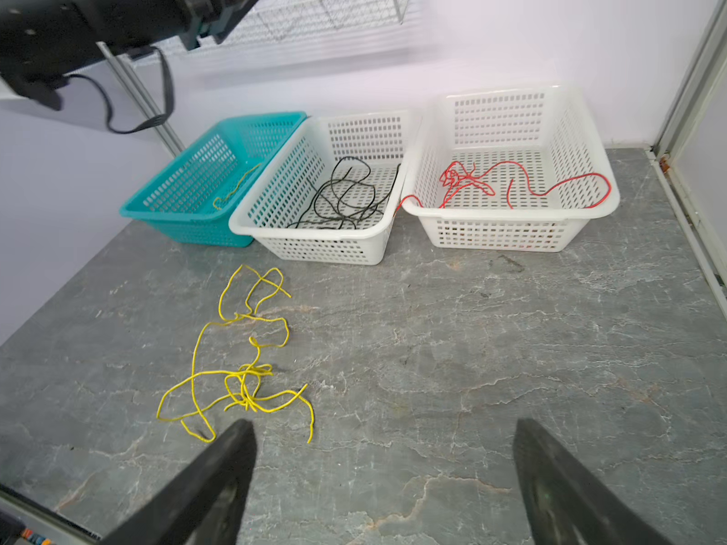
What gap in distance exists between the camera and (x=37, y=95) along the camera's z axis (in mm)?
202

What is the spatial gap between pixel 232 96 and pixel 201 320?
54.6 centimetres

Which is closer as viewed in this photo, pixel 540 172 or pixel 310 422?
pixel 310 422

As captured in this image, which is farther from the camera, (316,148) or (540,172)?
(316,148)

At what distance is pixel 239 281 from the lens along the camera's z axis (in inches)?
22.00

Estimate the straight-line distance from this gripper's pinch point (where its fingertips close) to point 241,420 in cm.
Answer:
4.3

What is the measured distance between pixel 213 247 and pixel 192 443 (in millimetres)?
359

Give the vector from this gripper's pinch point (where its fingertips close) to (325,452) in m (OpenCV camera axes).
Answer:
(-0.046, 0.141, 0.256)

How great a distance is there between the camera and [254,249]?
1.990ft

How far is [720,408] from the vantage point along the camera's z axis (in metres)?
0.280

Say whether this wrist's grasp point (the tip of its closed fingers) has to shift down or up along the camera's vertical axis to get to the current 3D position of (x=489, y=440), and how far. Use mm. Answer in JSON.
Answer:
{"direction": "down", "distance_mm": 117}

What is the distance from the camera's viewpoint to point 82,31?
199 millimetres

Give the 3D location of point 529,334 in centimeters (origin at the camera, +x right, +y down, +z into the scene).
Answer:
(20.9, 7.2, 37.1)

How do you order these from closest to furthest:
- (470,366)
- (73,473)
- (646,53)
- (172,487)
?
(172,487) < (470,366) < (73,473) < (646,53)

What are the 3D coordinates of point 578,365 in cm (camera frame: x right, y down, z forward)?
(24.5, 10.0, 33.6)

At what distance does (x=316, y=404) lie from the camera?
1.272 feet

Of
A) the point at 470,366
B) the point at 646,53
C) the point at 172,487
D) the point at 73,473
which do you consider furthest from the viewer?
the point at 646,53

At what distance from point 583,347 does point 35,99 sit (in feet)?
1.703

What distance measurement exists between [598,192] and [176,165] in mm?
781

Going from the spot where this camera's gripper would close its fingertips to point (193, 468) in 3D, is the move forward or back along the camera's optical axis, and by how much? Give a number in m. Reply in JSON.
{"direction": "back", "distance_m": 0.018}

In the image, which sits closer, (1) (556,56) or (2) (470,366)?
(2) (470,366)

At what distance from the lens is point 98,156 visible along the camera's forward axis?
2.523 ft

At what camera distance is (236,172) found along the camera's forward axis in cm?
81.1

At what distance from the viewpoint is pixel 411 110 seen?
58.6 centimetres

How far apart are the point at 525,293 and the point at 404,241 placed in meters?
0.203

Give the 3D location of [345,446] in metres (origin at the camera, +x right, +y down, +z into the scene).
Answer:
(-0.019, 0.182, 0.349)

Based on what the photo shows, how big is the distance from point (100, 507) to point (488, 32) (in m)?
0.844
